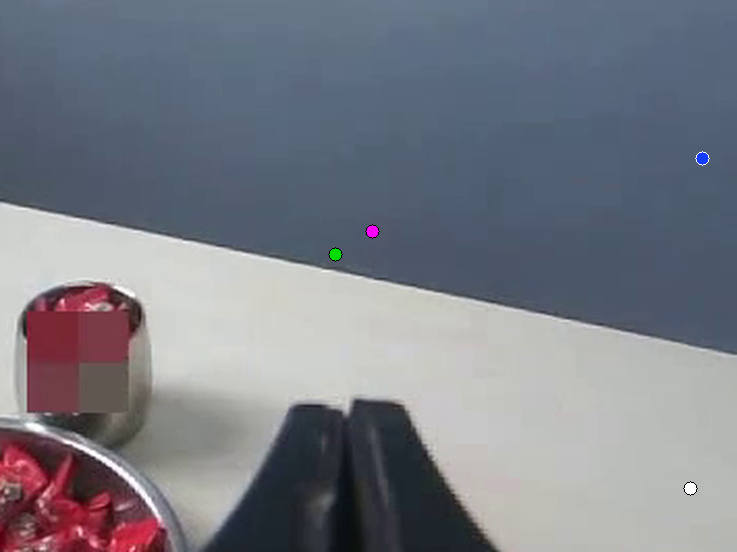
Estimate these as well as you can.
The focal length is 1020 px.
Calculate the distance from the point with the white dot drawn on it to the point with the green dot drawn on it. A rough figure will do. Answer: Roughly 53 cm
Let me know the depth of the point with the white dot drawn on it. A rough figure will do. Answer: Roughly 60 cm
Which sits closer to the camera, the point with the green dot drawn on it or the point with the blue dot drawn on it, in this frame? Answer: The point with the blue dot drawn on it
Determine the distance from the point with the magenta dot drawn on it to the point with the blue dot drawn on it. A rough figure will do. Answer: Roughly 32 cm
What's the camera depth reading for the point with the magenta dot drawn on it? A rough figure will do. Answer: Roughly 103 cm
